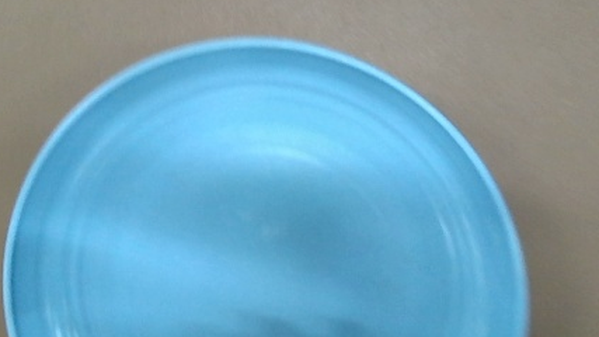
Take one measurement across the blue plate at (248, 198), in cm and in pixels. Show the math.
Physical size ≈ 18.8 cm
Edge pixels: (10, 232), (519, 250)
Size in the image = √((519 − 10)² + (250 − 232)²) = 509 px
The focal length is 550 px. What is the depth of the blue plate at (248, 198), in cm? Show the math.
Distance from the camera = focal length × physical size ÷ size in the image = 550 × 18.8 ÷ 509 = 20.3 cm
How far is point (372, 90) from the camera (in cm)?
19.5
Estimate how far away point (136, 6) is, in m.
0.22
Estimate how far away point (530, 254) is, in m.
0.21
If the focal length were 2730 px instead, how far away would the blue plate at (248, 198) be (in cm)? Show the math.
Distance from the camera = focal length × physical size ÷ size in the image = 2730 × 18.8 ÷ 509 = 100.8 cm
